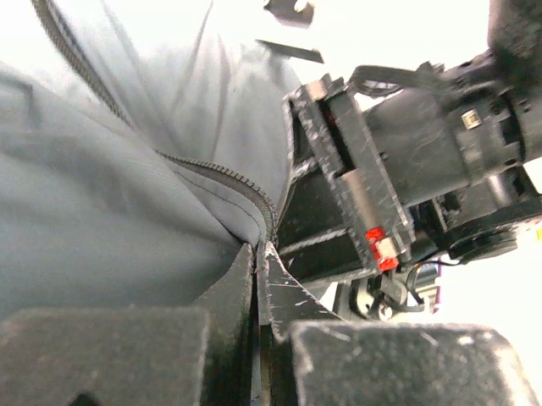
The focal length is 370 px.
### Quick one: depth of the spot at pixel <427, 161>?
170 mm

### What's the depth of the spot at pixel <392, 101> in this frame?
178 mm

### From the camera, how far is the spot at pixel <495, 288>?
536 mm

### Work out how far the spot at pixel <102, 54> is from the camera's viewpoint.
237 mm

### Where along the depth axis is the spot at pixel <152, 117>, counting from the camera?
260 mm

